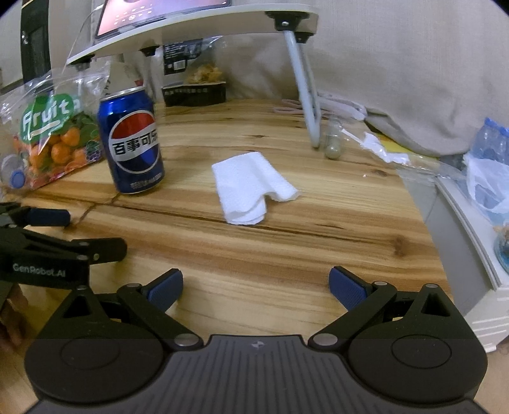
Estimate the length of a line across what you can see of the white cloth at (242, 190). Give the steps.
True span ≈ 7.0 cm
Edges: (219, 198), (283, 178)
Span in pixels = √((283 - 219)² + (198 - 178)²) = 67 px
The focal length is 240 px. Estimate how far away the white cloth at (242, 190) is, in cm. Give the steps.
Distance from the camera = focal length · true span / span in pixels = 240 · 7.0 / 67 = 25.1 cm
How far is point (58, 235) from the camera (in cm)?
19.0
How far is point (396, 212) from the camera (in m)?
0.21
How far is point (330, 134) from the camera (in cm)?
31.1
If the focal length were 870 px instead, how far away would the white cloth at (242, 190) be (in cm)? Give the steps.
Distance from the camera = focal length · true span / span in pixels = 870 · 7.0 / 67 = 90.9 cm
